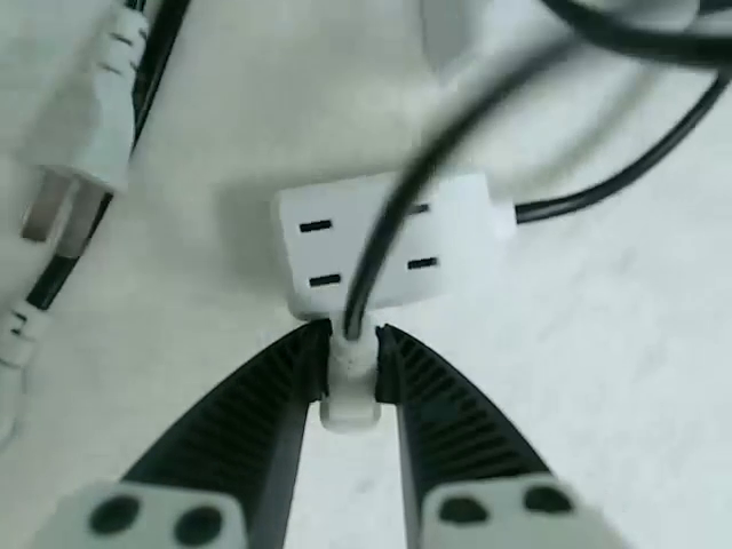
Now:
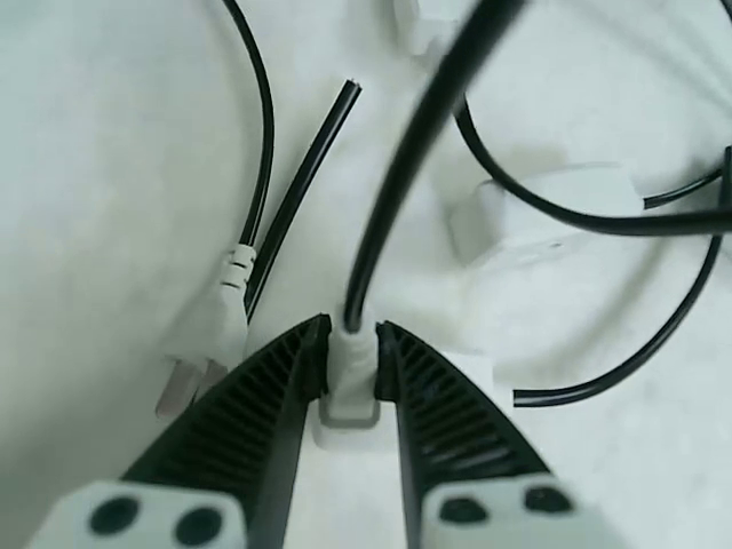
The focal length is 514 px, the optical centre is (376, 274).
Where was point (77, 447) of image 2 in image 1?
out of view
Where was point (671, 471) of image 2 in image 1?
[614, 362]
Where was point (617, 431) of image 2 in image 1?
[565, 317]
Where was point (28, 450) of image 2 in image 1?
out of view
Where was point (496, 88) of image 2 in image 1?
out of view
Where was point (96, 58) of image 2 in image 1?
out of view
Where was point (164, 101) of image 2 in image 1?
out of view
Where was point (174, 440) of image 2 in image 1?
on the gripper
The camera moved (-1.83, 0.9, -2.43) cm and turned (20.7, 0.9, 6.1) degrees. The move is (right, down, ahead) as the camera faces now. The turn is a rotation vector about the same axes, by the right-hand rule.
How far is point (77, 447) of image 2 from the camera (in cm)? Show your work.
In image 1: out of view, so can't triangulate
Depth ≈ 13.4 cm
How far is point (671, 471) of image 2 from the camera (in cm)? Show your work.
In image 1: (614, 362)
Lens distortion: small
Without the rotation = (614, 362) rotated by (-20.7, -0.9, -6.1) degrees = (654, 543)
Parallax in y = 543 - 471 = 72 px
Pixels from centre = 543 - 274 = 269 px
Depth = (focal length × move down - pixels from centre × move ahead) / parallax = (514 × 0.9 - 269 × (-2.43)) / 72 = (462.6 - (-653.67)) / 72 = 1116.27 / 72 = 15.5 cm
